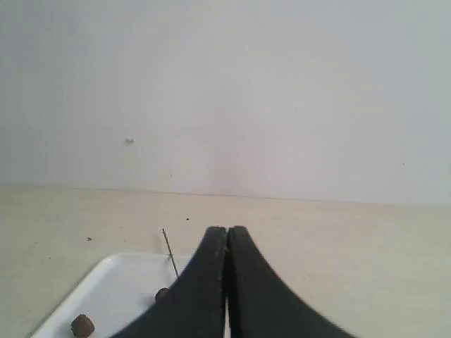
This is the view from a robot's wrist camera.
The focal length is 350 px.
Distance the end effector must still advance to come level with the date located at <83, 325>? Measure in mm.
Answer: approximately 197 millimeters
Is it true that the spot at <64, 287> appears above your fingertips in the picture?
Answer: no
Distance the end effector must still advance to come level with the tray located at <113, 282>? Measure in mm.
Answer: approximately 283 millimeters
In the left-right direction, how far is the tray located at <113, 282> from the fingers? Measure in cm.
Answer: left 14.8 centimeters
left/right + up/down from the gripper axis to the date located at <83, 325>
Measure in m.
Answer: left 0.154 meters, then down 0.235 meters
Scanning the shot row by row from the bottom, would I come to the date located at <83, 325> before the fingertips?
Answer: yes
